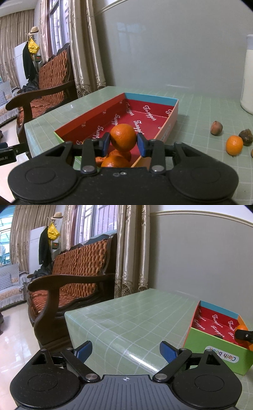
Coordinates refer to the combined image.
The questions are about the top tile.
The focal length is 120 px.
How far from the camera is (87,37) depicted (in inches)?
25.06

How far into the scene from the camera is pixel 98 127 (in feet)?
0.947

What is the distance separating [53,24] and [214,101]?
2.341m

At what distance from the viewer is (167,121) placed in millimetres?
189

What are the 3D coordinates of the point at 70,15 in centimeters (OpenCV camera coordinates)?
(-36.0, -62.7, 55.0)

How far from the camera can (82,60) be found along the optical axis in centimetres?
66.3

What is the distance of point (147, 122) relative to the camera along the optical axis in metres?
0.292

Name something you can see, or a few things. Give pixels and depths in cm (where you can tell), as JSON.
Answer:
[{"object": "cream jug", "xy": [248, 75]}, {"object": "long red-lined box", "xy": [151, 116], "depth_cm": 31.3}, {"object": "orange mandarin", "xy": [123, 137], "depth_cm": 12.1}, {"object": "brown fruit", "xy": [216, 127], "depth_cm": 18.9}, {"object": "dark wrinkled fruit", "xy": [246, 137]}]

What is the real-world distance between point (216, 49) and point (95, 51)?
647 mm

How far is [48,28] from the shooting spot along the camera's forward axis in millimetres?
1335

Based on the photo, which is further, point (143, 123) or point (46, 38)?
point (46, 38)

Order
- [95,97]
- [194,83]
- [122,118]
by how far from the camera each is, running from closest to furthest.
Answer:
[122,118], [194,83], [95,97]

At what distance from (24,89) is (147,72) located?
200.2 cm

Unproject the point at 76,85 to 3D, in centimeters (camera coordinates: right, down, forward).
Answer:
(-31.9, -15.1, 73.6)

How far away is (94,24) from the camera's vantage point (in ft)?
1.931

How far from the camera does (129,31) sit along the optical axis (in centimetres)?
54.2

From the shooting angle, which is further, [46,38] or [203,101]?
[46,38]

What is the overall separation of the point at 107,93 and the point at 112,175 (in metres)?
0.544
